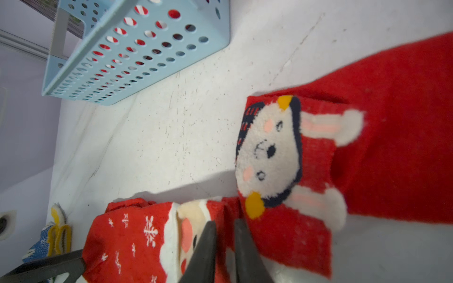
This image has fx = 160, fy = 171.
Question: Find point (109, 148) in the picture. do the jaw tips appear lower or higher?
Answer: lower

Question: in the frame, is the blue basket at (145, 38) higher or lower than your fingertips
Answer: higher

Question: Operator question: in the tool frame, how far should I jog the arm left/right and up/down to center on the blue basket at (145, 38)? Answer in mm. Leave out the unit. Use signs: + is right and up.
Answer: [-68, 98]

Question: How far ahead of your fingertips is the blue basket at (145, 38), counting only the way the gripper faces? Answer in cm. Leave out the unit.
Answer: 9.3

